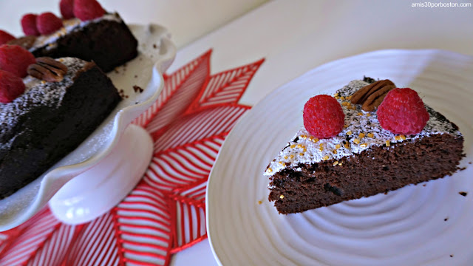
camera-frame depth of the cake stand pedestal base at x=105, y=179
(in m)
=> 0.269
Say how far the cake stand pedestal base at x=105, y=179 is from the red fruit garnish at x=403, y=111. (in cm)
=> 18.2
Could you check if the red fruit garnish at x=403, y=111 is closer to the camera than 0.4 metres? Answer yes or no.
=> yes
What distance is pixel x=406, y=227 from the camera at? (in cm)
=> 20.5
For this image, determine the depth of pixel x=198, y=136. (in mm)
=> 302
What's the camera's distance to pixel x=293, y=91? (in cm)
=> 27.3
